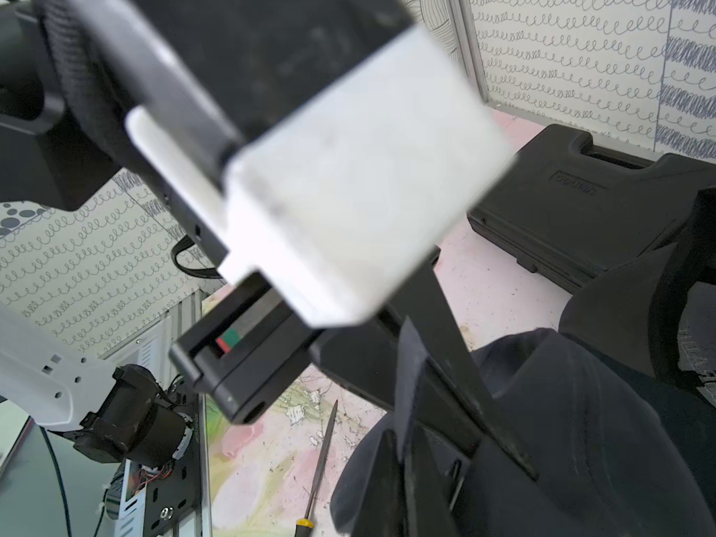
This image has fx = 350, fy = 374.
Operator: whats closer to the camera pixel (106,260) or the black case at (593,208)
Answer in a sentence.
Robot: The black case at (593,208) is closest.
Operator: how far away is pixel (206,381) from the camera in this shot
In inches, please. Tell me briefly.
Robot: 4.0 in, roughly.
Operator: Can you tell me which is farther away, pixel (529,64) or pixel (196,527)? Answer in a sentence.
Robot: Pixel (529,64), it's more distant.
Operator: Between pixel (650,263) and pixel (319,489), which is at greater depth? Answer in a sentence.
Robot: I think pixel (319,489).
